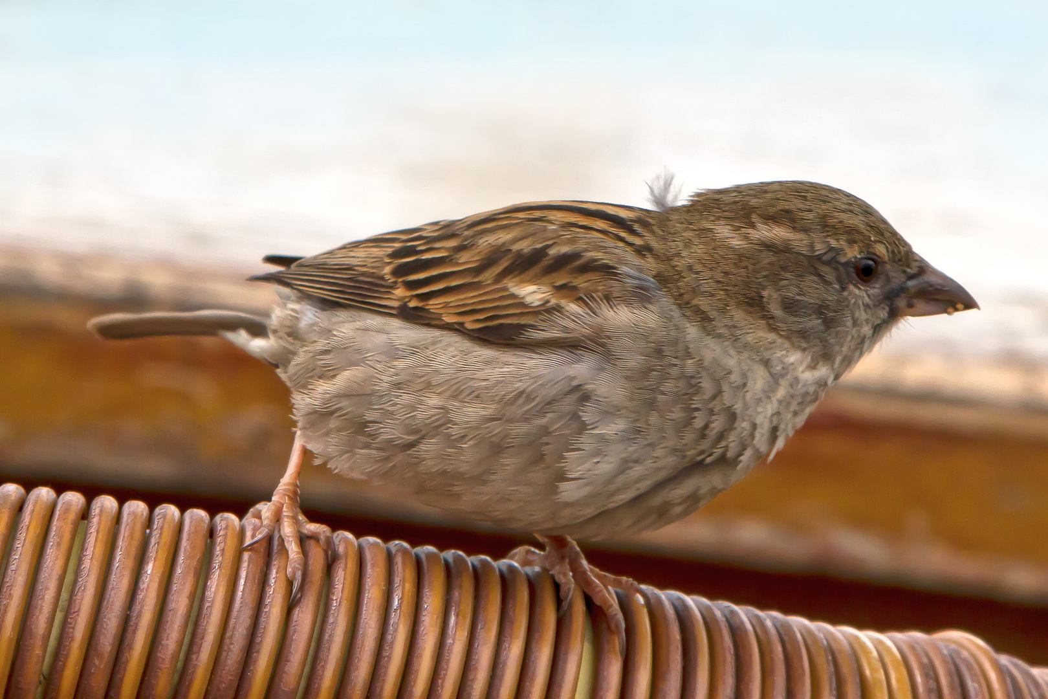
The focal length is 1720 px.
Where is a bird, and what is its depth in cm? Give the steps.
Location: (573, 356)
Endpoints: (96, 331), (970, 294)
Apparent size = √((970 − 96)² + (331 − 294)²) = 875 px
Physical size ≈ 14.0 cm
Depth = focal length × physical size ÷ apparent size = 1720 × 14.0 ÷ 875 = 27.5 cm
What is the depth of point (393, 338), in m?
0.280
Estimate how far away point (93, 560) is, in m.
0.212
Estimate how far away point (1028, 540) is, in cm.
29.7
